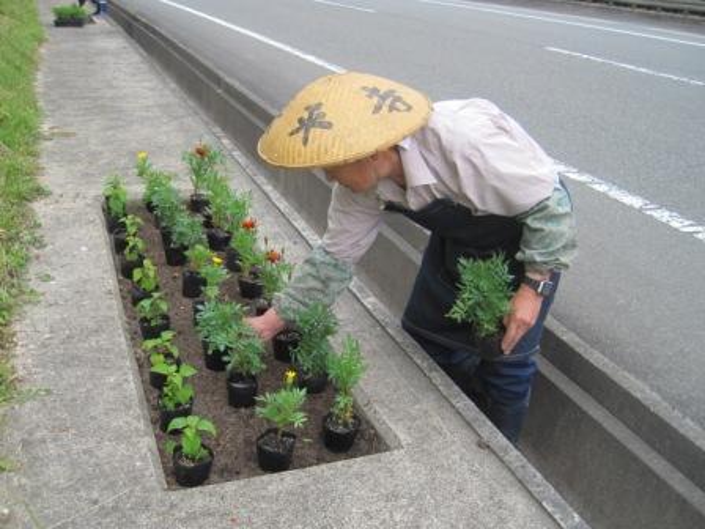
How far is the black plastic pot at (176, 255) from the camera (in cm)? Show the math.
Edge pixels: (165, 256), (186, 256)
Physical span ≈ 10.3 cm
Span in the image = 186 - 165 = 21 px
Focal length ≈ 750 px
Depth = focal length × physical span / span in the image = 750 × 10.3 / 21 = 367.9 cm
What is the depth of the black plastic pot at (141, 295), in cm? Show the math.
Edge pixels: (133, 284), (133, 305)
Physical span ≈ 9.2 cm
Span in the image = 305 - 284 = 21 px
Depth = focal length × physical span / span in the image = 750 × 9.2 / 21 = 328.6 cm
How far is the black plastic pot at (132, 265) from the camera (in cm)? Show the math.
Edge pixels: (125, 256), (125, 278)
Physical span ≈ 10.4 cm
Span in the image = 278 - 256 = 22 px
Depth = focal length × physical span / span in the image = 750 × 10.4 / 22 = 354.5 cm
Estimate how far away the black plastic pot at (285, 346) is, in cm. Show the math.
Edge pixels: (285, 329), (285, 363)
Physical span ≈ 12.9 cm
Span in the image = 363 - 329 = 34 px
Depth = focal length × physical span / span in the image = 750 × 12.9 / 34 = 284.6 cm
